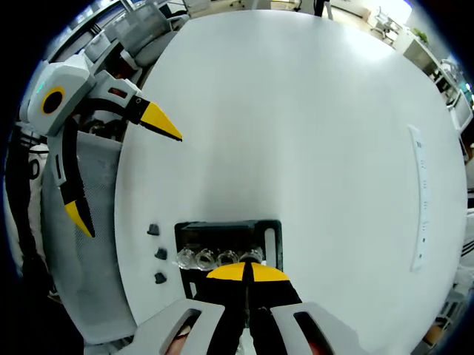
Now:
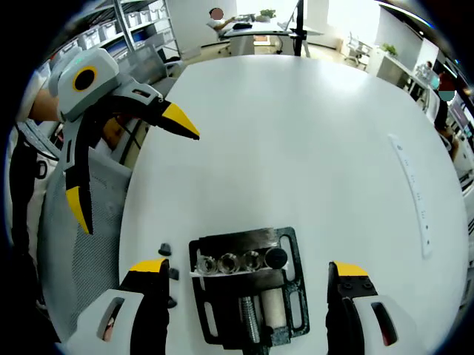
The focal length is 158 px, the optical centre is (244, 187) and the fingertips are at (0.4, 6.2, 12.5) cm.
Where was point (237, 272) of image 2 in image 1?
[212, 268]
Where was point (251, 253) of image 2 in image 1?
[228, 252]
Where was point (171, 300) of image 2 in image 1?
[161, 276]
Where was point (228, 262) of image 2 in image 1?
[204, 259]
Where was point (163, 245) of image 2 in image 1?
[151, 226]
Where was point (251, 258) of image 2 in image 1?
[227, 258]
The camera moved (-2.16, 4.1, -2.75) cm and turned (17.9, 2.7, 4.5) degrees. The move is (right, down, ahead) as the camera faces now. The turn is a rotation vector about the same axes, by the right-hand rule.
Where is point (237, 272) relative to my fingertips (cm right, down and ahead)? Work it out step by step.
Same point in image 1: (212, 268)
Lens distortion: large, but it has little effect on this depth
Corrected for the turn = (212, 268) rotated by (-17.9, -2.7, -4.5) degrees = (205, 350)
Disparity in y = 350 - 272 = 78 px
Pixels from centre = 350 - 187 = 163 px
Depth = (focal length × move down - pixels from centre × move ahead) / disparity = (158 × 4.1 - 163 × (-2.75)) / 78 = (647.8 - (-448.25)) / 78 = 1096.05 / 78 = 14.1 cm
Right of the camera ≈ -0.7 cm
Down from the camera ≈ 8.4 cm
From the fingertips = (right, down, depth) - fingertips = (-0.7, 8.4, 14.1) - (0.4, 6.2, 12.5) = (-1.1, 2.2, 1.6) cm
Between the fingers? no
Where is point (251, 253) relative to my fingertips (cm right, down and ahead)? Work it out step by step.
Same point in image 1: (228, 252)
Lens distortion: small
Corrected for the turn = (228, 252) rotated by (-17.9, -2.7, -4.5) degrees = (225, 323)
Disparity in y = 323 - 253 = 70 px
Pixels from centre = 323 - 187 = 136 px
Depth = (focal length × move down - pixels from centre × move ahead) / disparity = (158 × 4.1 - 136 × (-2.75)) / 70 = (647.8 - (-374)) / 70 = 1021.8 / 70 = 14.6 cm
Right of the camera ≈ 0.7 cm
Down from the camera ≈ 6.5 cm
From the fingertips = (right, down, depth) - fingertips = (0.7, 6.5, 14.6) - (0.4, 6.2, 12.5) = (0.3, 0.3, 2.1) cm
Between the fingers? no
